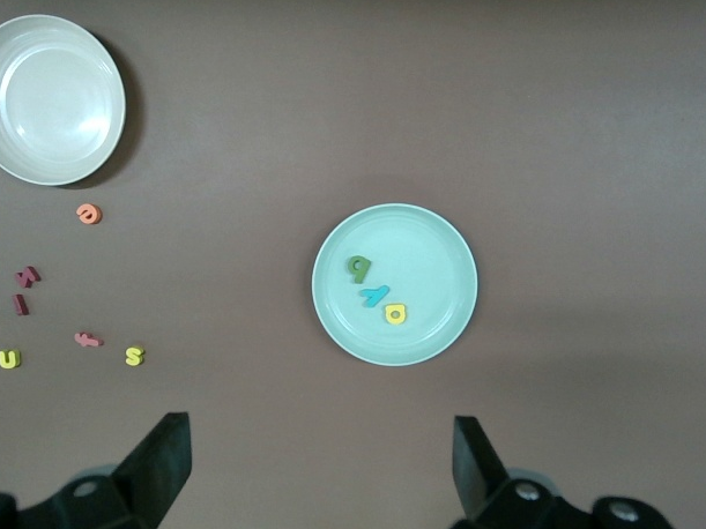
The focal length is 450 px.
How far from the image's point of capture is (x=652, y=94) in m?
0.52

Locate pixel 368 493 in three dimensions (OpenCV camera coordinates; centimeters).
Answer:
(2.0, 30.9, 59.9)

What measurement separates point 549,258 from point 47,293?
653mm

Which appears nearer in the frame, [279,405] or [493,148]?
[493,148]

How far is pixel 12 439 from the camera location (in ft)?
2.05

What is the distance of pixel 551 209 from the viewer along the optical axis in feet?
1.77

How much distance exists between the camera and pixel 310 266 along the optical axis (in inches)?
22.33

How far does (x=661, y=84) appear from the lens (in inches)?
20.25

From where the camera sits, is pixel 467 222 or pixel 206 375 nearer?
pixel 467 222

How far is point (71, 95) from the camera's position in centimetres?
55.5

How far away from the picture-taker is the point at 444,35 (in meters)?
0.52

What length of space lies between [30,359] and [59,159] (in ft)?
0.91

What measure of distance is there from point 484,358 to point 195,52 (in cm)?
52.4

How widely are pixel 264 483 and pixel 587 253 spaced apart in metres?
0.52

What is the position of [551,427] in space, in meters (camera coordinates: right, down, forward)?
(0.256, 0.211, 0.571)

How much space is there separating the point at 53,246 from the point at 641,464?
2.680 ft

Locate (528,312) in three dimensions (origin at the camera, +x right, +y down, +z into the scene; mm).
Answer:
(219, 60, 556)

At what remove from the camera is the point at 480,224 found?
54.7cm

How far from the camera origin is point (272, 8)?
0.53 m

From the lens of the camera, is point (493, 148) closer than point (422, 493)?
Yes

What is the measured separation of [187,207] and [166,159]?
0.212 feet
